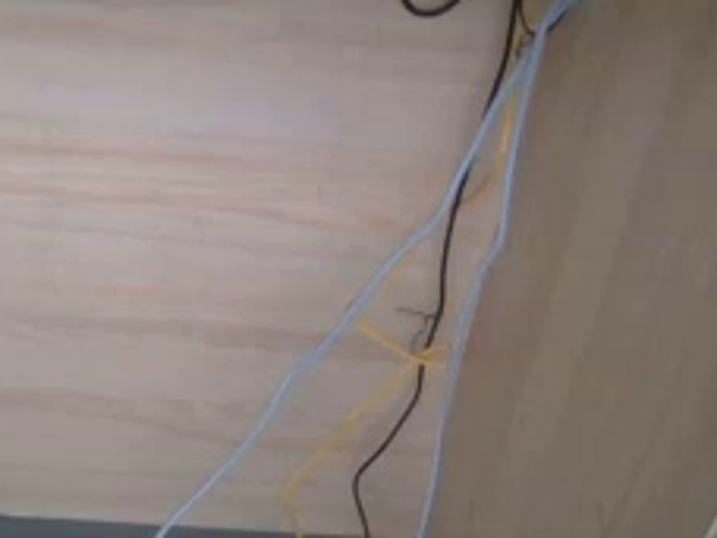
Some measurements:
> What depth does the camera see the surface at [438, 306] at? Answer in a sentence.
It's roughly 96.0 cm from the lens.
> What's farther from the viewpoint: the surface at [256, 363] or the surface at [501, 89]? Answer in a sentence.
The surface at [256, 363] is more distant.
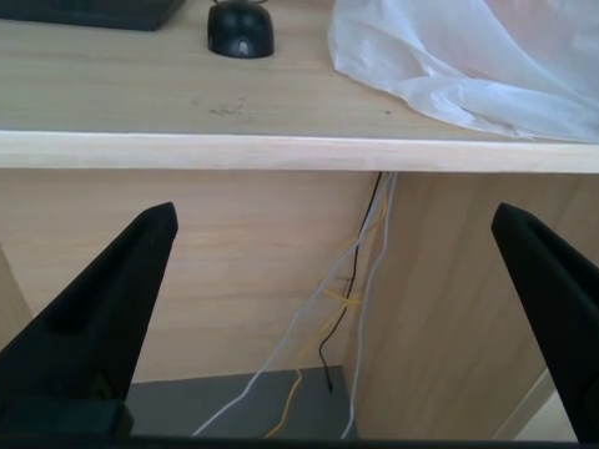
> What depth does the camera see the surface at [286, 324] at? Answer in a sentence.
It's roughly 99.3 cm from the lens.
> What's farther from the viewpoint: the surface at [310, 115] or the surface at [152, 57]? Answer in a sentence.
The surface at [152, 57] is more distant.
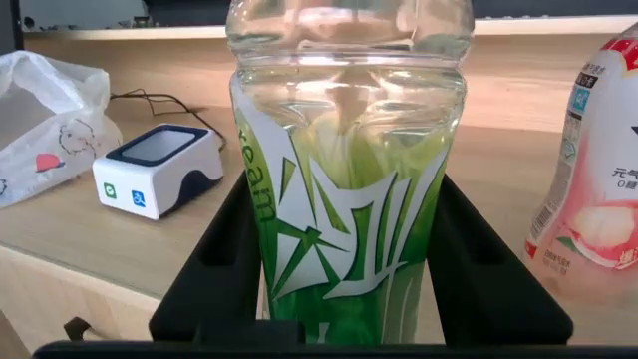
> What depth does the camera see the surface at [159, 53] at? Answer in a sentence.
It's roughly 76.6 cm from the lens.
> What's farther from the viewpoint: the surface at [295, 187] or the surface at [145, 261]? Answer in a sentence.
The surface at [145, 261] is more distant.
